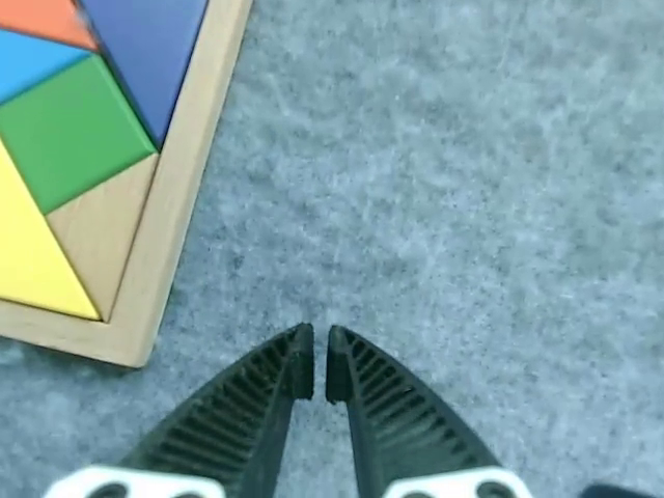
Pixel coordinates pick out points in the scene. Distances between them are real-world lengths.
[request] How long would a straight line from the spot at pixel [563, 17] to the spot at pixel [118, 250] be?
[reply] 15.3cm or so.
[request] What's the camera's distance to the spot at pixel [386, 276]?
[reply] I'd estimate 13.6cm.
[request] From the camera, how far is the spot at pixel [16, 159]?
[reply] I'd say 12.9cm.
